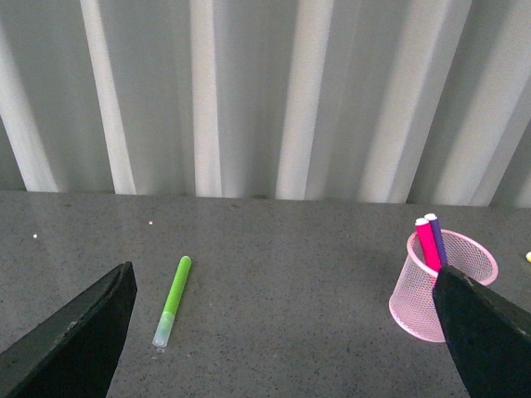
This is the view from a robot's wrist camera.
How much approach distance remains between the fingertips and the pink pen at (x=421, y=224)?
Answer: 252 millimeters
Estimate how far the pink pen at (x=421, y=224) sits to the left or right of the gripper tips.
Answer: right 178 millimeters
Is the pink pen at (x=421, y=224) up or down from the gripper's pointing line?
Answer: down
